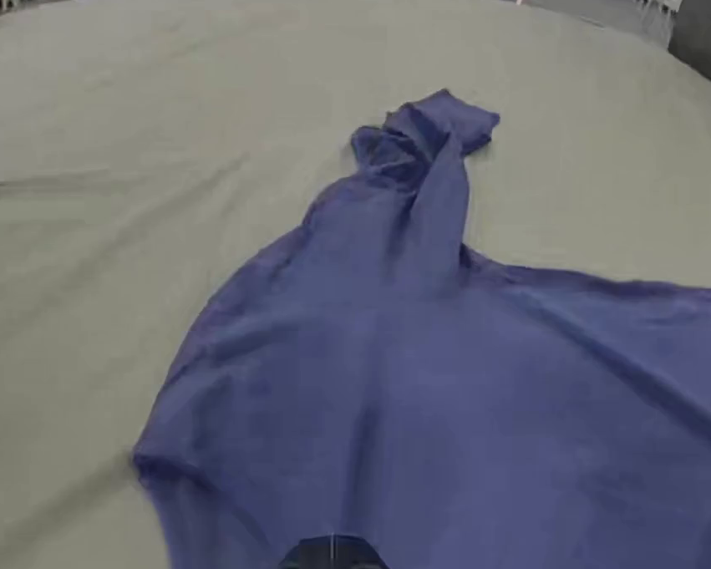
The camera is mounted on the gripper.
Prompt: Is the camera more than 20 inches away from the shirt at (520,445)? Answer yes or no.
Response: No

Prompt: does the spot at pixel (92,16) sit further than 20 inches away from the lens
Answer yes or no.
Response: Yes

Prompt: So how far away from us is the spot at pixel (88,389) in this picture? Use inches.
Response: 9.6 inches

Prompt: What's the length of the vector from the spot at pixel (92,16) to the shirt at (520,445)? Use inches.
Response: 42.4 inches

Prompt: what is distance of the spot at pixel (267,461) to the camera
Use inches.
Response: 8.9 inches

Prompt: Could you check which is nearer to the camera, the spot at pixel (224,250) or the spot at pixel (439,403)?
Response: The spot at pixel (439,403)

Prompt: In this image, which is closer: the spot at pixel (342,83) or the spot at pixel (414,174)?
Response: The spot at pixel (414,174)

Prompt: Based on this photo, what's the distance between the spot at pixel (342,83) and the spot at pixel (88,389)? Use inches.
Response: 17.9 inches

